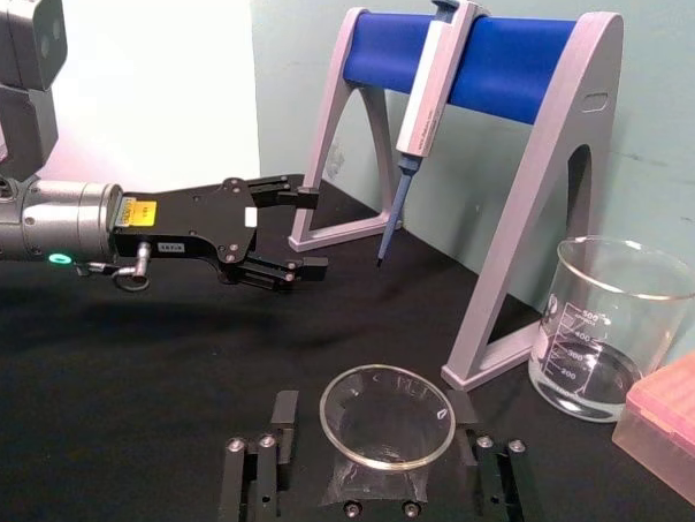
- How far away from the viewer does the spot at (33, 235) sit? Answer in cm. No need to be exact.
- About 29 cm
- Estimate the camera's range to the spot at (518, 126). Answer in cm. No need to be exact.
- About 45 cm
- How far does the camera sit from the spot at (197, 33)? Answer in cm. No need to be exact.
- About 91 cm
